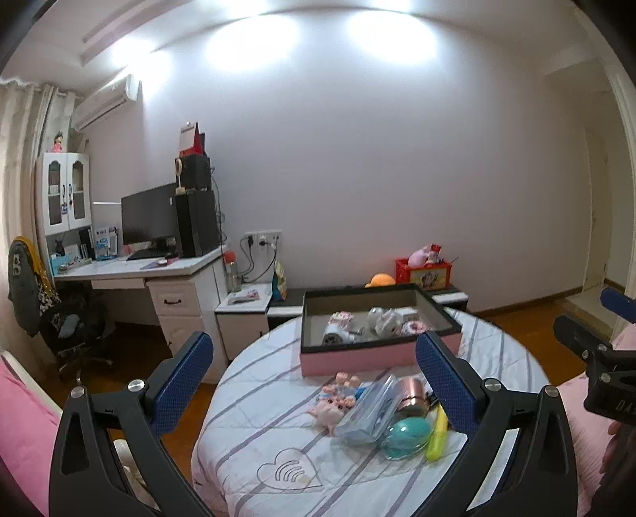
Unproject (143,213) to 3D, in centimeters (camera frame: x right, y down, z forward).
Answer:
(-114.2, -32.7, 135.4)

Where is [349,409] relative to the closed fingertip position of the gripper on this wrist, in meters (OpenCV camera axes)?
(0.047, 0.149, 0.134)

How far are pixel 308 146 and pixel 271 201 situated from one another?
41.4 centimetres

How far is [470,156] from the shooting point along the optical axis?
136.4 cm

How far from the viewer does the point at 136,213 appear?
4.450ft

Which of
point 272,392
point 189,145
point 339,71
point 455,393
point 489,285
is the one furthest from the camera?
point 489,285

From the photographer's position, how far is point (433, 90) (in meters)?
1.260

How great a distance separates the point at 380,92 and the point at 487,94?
38.33 inches

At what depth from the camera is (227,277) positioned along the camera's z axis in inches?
57.57

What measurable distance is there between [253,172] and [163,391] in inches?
60.65

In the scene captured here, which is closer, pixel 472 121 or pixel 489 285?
pixel 472 121

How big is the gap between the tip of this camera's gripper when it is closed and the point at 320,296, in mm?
442

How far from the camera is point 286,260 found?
1575 millimetres

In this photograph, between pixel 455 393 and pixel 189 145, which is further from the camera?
pixel 189 145

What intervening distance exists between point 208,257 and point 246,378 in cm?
101.7

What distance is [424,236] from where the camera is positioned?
151.4cm

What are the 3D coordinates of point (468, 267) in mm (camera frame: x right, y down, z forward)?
(1162, 47, 1559)

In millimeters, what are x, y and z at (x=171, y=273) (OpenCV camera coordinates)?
(-677, 59, 1041)

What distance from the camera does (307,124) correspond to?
53.63 inches

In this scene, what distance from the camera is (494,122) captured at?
4.183ft

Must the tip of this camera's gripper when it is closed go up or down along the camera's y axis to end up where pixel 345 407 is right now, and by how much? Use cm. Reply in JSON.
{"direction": "down", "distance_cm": 14.6}

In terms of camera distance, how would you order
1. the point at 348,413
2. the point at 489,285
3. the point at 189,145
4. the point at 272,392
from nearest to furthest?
the point at 348,413
the point at 272,392
the point at 189,145
the point at 489,285

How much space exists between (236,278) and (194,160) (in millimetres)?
767

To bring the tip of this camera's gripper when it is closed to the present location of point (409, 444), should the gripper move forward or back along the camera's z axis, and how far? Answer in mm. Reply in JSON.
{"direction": "forward", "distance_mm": 66}

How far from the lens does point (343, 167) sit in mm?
1424

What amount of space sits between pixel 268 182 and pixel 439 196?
3.704 ft

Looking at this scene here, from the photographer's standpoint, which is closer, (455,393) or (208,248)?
(455,393)
